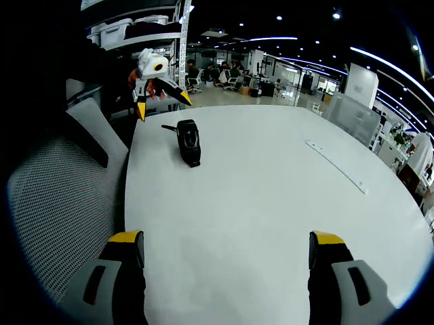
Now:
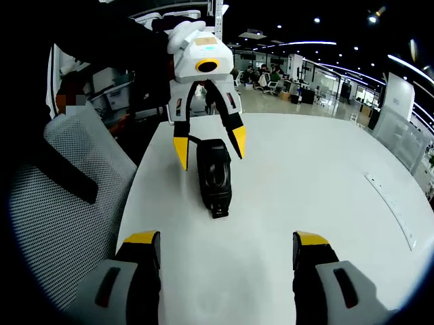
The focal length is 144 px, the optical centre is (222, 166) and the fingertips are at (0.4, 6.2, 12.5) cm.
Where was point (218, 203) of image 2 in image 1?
[193, 156]
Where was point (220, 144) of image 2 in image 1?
[191, 121]
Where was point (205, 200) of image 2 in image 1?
[184, 157]
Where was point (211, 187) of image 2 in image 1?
[188, 146]
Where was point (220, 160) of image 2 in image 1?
[192, 130]
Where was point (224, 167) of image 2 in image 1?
[195, 133]
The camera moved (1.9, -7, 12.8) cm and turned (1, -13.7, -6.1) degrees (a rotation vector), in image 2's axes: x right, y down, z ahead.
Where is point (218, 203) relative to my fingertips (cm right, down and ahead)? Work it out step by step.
Match in image 1: (193, 156)
Lens distortion: small
Without the rotation = (193, 156) rotated by (-1, 13.7, 6.1) degrees = (229, 158)
Disparity in y = 158 - 203 = -45 px
Pixels from centre = 158 - 166 = -8 px
Depth = (focal length × move down - pixels from centre × move ahead) / disparity = (144 × (-7) - (-8) × 12.8) / (-45) = (-1008 - (-102.4)) / (-45) = -905.6 / (-45) = 20.1 cm
Right of the camera = (x - centre x) × depth / focal length = (218 - 222) × 20.1 / 144 = -0.6 cm
Down from the camera = (y - centre y) × depth / focal length = (203 - 166) × 20.1 / 144 = 5.2 cm
Offset = (right, down, depth) - fingertips = (-0.6, 5.2, 20.1) - (0.4, 6.2, 12.5) = (-1.0, -1.0, 7.6) cm
Would the fingertips close on that exact spot? no
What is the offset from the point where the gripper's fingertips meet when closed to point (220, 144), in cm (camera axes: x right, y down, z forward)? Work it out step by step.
Match in image 1: (191, 121)
Lens distortion: too large to triangulate
Depth by eye ≈ 19.6 cm
Right of the camera = (x - centre x) × depth / focal length = (220 - 222) × 19.6 / 144 = -0.3 cm
Down from the camera = (y - centre y) × depth / focal length = (144 - 166) × 19.6 / 144 = -3.0 cm
Offset = (right, down, depth) - fingertips = (-0.3, -3.0, 19.6) - (0.4, 6.2, 12.5) = (-0.7, -9.2, 7.1) cm
Would the fingertips close on that exact spot? no
